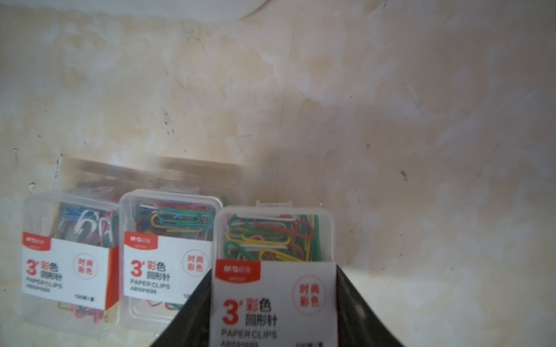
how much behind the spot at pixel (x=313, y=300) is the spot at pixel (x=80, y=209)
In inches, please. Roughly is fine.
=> 1 in
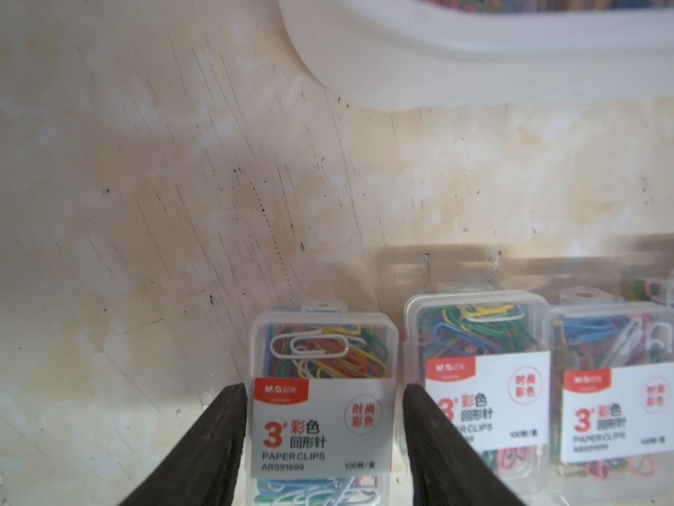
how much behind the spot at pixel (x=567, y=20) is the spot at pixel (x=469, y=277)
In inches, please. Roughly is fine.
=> 3 in
